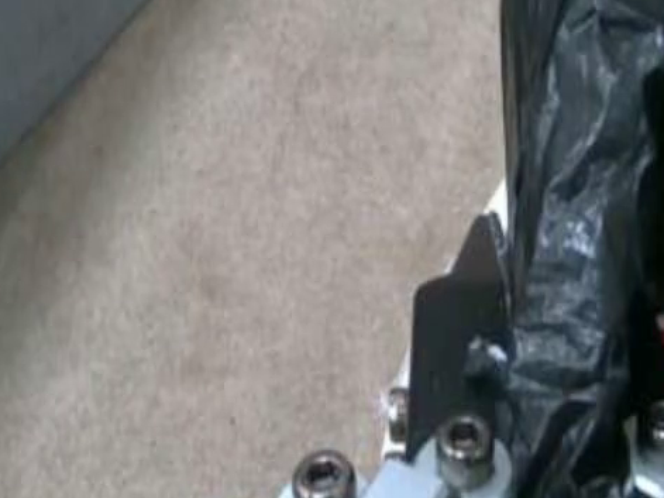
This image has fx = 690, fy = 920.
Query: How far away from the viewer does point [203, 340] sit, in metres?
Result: about 0.53 m
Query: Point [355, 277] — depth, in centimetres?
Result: about 51 cm
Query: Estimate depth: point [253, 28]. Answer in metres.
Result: about 0.64 m
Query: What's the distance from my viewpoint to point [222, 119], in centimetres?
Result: about 61 cm
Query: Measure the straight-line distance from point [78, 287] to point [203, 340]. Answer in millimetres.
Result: about 122 mm
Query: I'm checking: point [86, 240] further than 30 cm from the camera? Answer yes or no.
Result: yes
